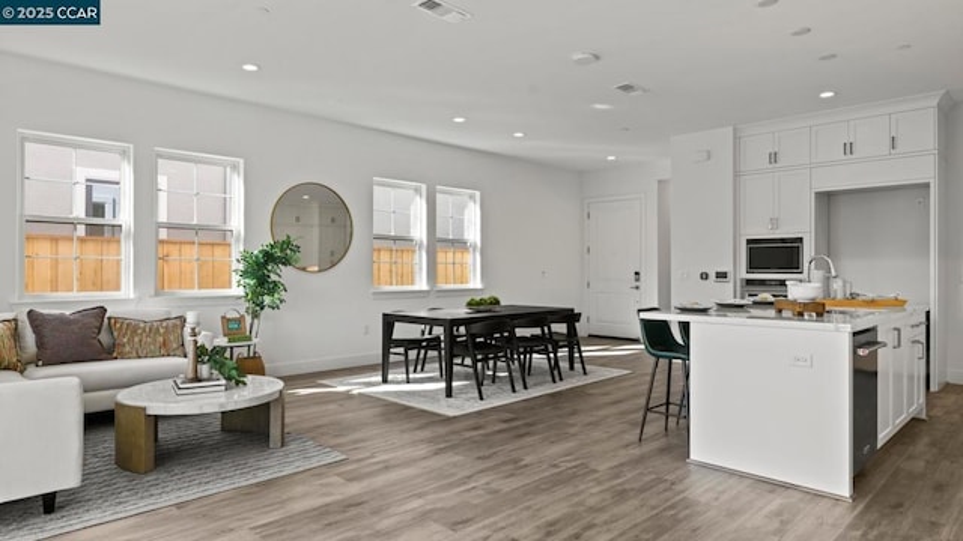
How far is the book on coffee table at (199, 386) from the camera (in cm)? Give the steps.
Edge pixels: (172, 386), (227, 386)
Actual size ≈ 32.3 cm
Size in pixels = 227 - 172 = 55 px
Focal length ≈ 610 px
Depth = focal length × actual size / size in pixels = 610 × 32.3 / 55 = 358.2 cm
